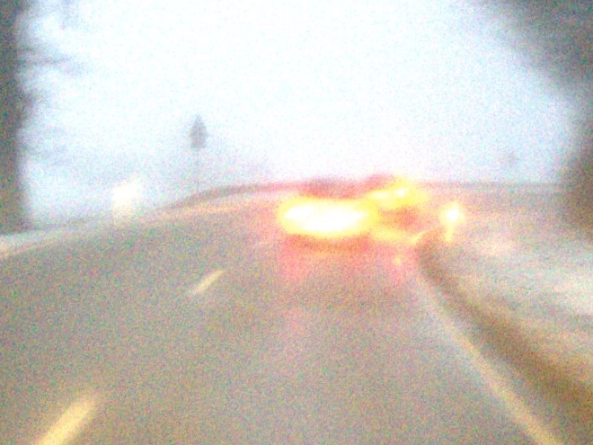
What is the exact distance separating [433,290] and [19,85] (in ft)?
65.1

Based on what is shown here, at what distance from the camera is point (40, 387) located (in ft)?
32.9

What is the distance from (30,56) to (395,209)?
12392mm

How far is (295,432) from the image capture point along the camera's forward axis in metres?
8.71

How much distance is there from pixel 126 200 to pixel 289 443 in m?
29.0

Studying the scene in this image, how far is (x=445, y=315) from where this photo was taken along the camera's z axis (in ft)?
56.1

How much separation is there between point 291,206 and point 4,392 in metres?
20.0

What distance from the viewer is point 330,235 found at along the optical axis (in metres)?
29.6

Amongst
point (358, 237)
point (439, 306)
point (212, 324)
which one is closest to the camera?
point (212, 324)

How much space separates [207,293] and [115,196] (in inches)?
739

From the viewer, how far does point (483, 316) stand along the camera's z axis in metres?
16.9

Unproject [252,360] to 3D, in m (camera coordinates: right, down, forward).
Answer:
(-0.37, 1.09, 12.12)

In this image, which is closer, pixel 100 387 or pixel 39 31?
pixel 100 387

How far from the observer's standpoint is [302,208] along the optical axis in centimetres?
2986

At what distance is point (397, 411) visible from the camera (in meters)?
9.57

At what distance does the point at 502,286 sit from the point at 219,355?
10045 millimetres

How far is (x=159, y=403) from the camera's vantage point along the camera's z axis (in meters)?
9.61

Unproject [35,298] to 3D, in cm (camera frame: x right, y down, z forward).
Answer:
(-300, 83, 1677)

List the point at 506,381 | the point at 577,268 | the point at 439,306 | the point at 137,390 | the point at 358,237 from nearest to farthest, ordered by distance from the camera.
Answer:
the point at 137,390, the point at 506,381, the point at 439,306, the point at 577,268, the point at 358,237

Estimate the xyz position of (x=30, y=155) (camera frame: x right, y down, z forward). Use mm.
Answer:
(-6811, -1638, 37165)

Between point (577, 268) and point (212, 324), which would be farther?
point (577, 268)

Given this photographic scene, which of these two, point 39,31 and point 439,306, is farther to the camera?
point 39,31

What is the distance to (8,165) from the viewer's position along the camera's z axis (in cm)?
3704
